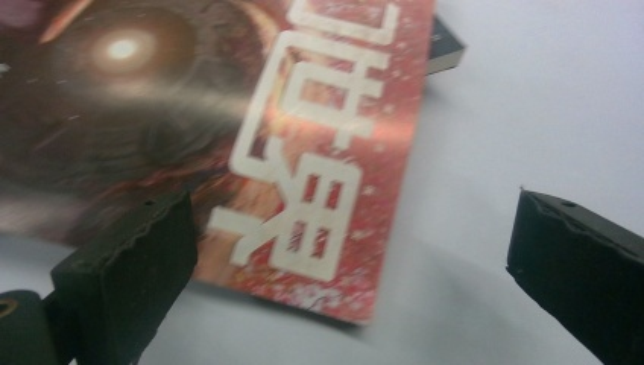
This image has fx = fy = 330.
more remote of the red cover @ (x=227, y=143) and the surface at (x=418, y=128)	surface at (x=418, y=128)
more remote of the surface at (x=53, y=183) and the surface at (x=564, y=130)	surface at (x=564, y=130)
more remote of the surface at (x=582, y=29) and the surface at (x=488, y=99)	surface at (x=582, y=29)
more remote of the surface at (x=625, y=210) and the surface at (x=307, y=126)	surface at (x=625, y=210)
